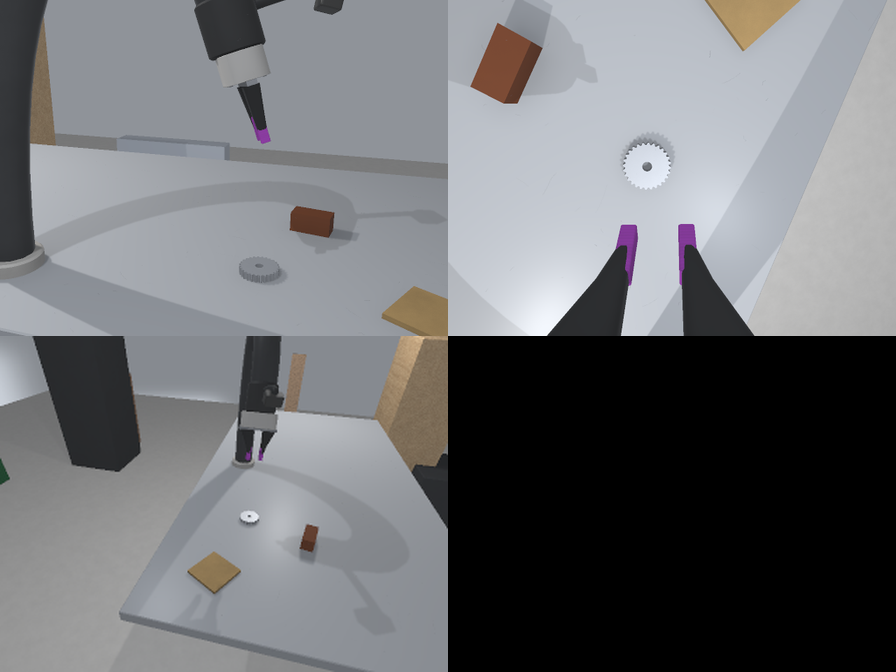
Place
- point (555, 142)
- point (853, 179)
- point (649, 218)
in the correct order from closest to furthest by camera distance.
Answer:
point (555, 142) → point (649, 218) → point (853, 179)

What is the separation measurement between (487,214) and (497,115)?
0.12 metres

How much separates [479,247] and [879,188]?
1.69m

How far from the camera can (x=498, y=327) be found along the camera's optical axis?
0.38m

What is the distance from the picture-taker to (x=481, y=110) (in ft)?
1.07

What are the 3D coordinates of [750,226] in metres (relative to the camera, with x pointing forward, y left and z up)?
(0.391, -0.104, -0.077)

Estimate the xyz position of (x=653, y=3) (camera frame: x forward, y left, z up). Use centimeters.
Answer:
(32.2, 2.0, 18.1)

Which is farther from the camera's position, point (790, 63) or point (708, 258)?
point (708, 258)

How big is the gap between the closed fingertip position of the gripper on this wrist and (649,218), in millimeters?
206

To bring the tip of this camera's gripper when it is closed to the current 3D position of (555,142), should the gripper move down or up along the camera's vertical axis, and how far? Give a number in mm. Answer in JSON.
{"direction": "up", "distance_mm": 66}

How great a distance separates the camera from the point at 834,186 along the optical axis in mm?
1432

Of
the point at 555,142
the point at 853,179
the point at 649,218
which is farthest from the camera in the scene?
the point at 853,179

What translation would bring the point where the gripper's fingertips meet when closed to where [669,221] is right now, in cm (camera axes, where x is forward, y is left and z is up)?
(20.7, -0.5, -3.2)

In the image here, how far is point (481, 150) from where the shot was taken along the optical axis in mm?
336

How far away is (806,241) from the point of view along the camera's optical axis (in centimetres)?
148.1

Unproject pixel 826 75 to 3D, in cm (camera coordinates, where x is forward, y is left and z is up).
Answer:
(35.9, -19.0, 11.3)

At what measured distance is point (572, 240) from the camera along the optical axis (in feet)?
1.21

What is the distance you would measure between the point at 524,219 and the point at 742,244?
282mm

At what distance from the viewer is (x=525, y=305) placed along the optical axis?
382 millimetres

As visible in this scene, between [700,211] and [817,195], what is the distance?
4.119 ft

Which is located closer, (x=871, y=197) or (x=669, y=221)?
(x=669, y=221)

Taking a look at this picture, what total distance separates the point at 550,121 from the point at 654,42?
0.15 meters

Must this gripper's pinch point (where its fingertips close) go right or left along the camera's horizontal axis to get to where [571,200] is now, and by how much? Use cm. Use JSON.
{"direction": "left", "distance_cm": 11.5}

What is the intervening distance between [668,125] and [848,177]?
54.63 inches

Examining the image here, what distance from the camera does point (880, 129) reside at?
139.4cm

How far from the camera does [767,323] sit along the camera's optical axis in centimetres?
156.2
